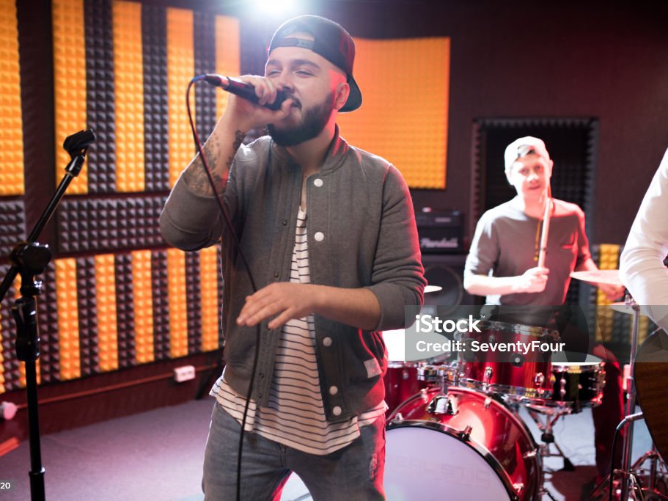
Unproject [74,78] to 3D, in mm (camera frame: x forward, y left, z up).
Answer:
(4131, 1568, 1041)

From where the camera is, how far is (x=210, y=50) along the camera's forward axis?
4.74m

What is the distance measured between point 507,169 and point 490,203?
2253 mm

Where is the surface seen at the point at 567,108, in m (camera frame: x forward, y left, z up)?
(5.50, -1.87, 1.14)

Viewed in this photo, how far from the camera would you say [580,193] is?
5730 mm

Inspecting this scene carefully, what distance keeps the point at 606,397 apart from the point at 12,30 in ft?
12.4

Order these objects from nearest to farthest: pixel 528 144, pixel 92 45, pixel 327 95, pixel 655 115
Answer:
pixel 327 95 → pixel 528 144 → pixel 92 45 → pixel 655 115

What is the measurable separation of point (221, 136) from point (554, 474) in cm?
314

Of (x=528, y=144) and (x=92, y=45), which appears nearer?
(x=528, y=144)

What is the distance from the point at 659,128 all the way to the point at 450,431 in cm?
390

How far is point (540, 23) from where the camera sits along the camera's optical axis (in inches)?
214

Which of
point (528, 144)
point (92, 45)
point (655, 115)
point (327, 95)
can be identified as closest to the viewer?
point (327, 95)

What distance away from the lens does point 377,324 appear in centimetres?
144

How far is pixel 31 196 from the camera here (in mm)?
4060

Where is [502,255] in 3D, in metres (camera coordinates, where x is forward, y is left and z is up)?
(3.57, -0.88, -0.03)

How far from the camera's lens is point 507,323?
257 cm

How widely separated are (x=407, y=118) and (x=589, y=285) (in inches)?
79.6

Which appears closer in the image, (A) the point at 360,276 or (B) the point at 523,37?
(A) the point at 360,276

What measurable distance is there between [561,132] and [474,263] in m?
2.65

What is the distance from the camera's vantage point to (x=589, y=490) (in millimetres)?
3564

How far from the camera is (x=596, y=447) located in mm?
3701

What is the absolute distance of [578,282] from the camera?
5726 mm

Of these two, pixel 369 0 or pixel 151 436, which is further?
pixel 369 0
